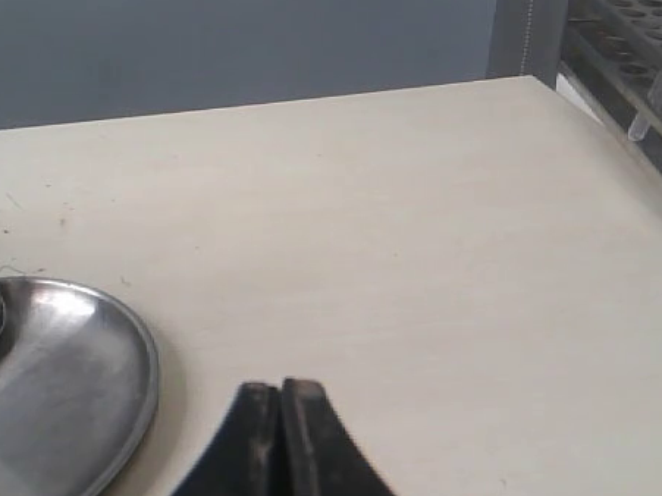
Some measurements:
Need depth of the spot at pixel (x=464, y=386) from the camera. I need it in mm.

385 mm.

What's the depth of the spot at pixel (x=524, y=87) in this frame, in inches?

28.0 in.

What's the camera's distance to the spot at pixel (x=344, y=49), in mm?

991 mm.

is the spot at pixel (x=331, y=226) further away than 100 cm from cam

No.

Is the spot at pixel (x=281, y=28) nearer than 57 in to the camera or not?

Yes.

